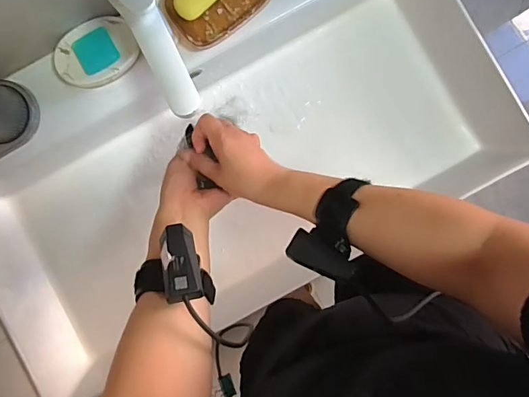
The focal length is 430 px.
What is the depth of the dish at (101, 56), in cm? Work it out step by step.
Edge pixels: (55, 73), (132, 34)
Real size: about 11.9 cm
Size in the image = sqrt((132 - 55)^2 + (73 - 34)^2) = 86 px
Depth = focal length * real size / size in the image = 430 * 11.9 / 86 = 59.5 cm
